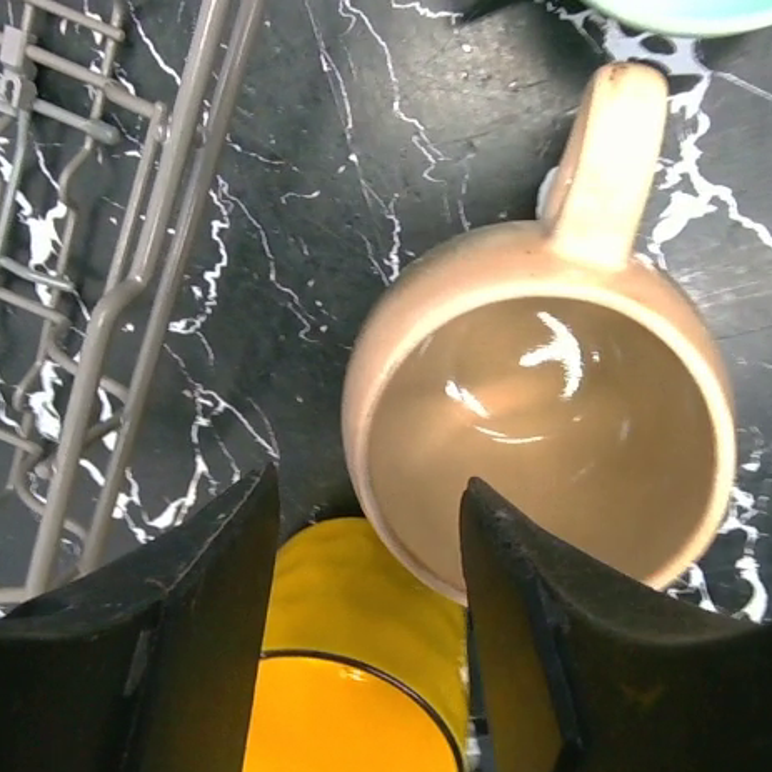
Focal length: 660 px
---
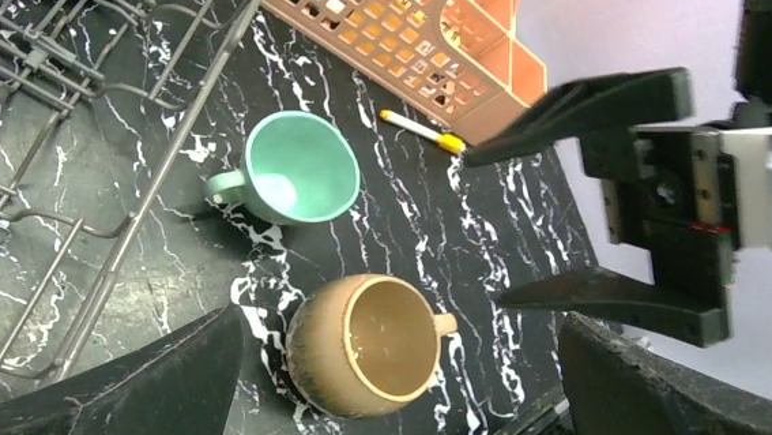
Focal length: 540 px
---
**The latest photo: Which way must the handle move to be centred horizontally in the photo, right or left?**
right

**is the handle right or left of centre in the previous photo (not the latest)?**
right

